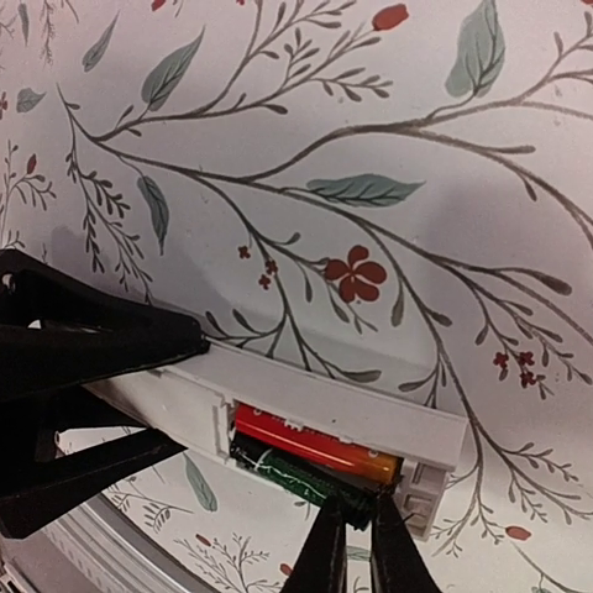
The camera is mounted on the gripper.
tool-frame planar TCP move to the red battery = Left by 2 mm, up by 12 mm.
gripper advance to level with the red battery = 7 mm.
